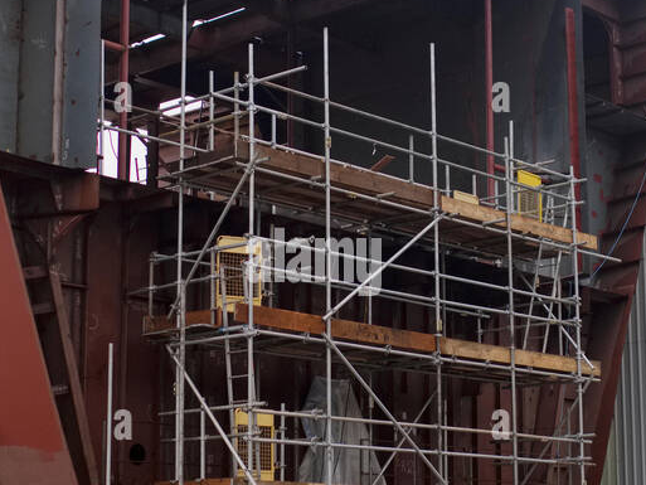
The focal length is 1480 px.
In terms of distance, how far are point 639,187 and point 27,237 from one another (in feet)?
45.4

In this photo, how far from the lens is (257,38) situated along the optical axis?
90.2 feet

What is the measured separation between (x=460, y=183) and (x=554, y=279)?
11.5 feet

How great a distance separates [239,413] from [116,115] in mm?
4303

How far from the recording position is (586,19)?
2760 centimetres

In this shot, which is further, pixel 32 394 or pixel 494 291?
pixel 494 291

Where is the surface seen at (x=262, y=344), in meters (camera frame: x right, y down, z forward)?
(-0.76, 1.28, 18.48)

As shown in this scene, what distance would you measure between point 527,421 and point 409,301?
4.13 m

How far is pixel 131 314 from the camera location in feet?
60.7

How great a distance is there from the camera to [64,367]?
673 inches

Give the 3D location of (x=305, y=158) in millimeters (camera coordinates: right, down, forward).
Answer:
(-224, -1063, 18801)

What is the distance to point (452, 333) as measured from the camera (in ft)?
76.9

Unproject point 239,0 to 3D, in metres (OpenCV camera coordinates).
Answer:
(-1.47, -4.27, 26.44)

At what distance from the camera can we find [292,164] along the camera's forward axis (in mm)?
18623

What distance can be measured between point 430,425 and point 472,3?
9068 millimetres

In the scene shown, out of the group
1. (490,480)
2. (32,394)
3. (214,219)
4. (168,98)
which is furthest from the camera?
(168,98)

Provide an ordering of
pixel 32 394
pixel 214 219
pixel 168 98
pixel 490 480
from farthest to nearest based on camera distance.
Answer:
pixel 168 98
pixel 490 480
pixel 214 219
pixel 32 394

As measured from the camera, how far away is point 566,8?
24926mm

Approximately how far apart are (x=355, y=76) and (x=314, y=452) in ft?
32.5

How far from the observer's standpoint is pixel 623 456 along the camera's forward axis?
1146 inches

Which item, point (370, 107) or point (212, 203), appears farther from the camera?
point (370, 107)

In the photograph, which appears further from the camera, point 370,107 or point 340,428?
point 370,107

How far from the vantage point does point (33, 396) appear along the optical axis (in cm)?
1607
